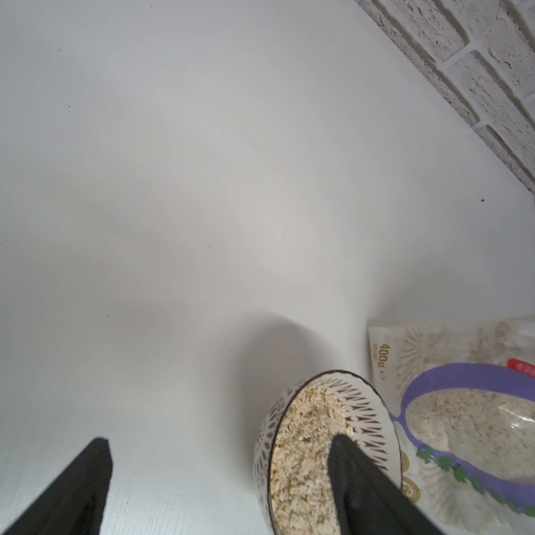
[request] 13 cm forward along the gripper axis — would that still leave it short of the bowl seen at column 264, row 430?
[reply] no
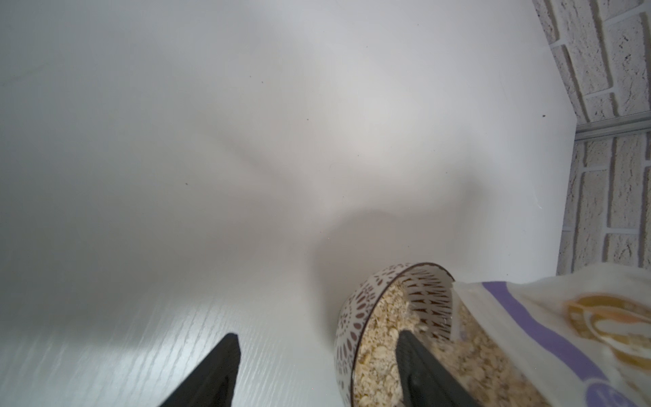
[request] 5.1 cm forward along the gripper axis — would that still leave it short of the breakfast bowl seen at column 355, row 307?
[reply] no
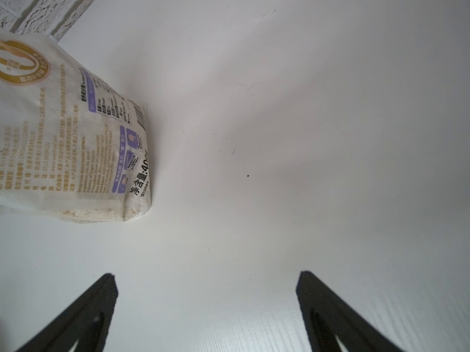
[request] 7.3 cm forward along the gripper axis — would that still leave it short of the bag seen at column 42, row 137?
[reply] yes
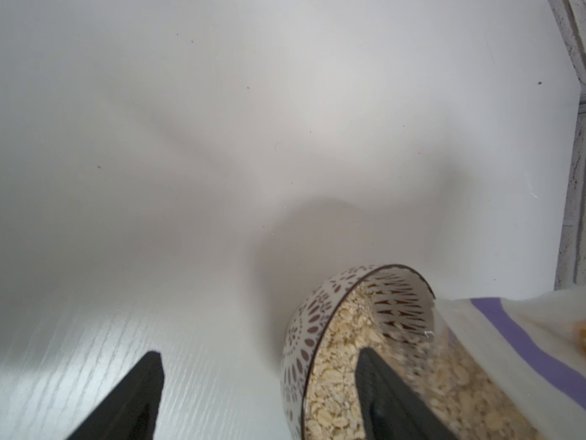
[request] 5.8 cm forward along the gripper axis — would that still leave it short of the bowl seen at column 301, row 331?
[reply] no
